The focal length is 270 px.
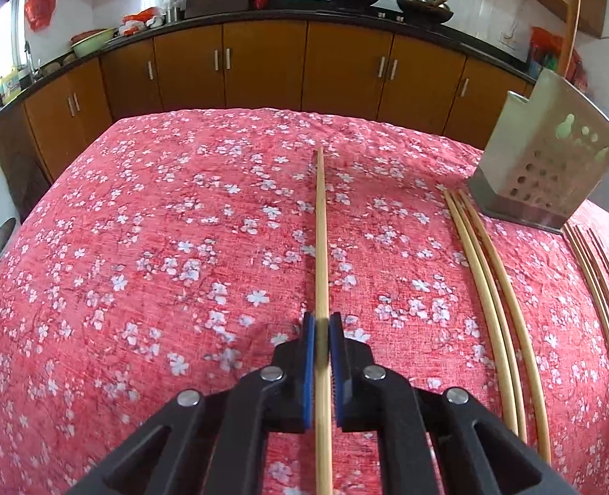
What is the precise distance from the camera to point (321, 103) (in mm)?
1173

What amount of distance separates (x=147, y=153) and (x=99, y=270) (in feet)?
0.474

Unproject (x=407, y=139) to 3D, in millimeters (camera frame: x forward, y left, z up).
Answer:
(263, -112, 120)

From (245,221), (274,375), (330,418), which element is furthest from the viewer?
(245,221)

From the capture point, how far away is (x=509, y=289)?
0.467 ft

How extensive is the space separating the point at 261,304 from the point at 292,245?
4.2cm

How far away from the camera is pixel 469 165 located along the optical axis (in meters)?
0.250

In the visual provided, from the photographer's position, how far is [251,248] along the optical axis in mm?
159

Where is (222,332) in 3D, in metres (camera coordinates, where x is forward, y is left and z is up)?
(0.123, 0.041, -0.041)

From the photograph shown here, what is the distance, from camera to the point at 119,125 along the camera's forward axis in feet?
0.933

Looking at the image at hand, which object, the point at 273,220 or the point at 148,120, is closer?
the point at 273,220

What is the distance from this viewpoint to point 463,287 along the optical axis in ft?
0.485

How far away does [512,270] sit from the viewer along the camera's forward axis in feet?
0.521

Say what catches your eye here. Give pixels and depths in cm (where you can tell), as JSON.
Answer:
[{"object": "red floral tablecloth", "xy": [169, 255], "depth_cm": 15.1}, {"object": "bamboo chopstick", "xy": [321, 233], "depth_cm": 16.3}, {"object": "beige perforated utensil holder", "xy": [545, 163]}]

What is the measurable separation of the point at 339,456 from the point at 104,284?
6.38 inches

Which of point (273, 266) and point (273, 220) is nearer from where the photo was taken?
point (273, 266)

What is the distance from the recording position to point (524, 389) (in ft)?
0.331

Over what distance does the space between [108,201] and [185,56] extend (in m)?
1.243
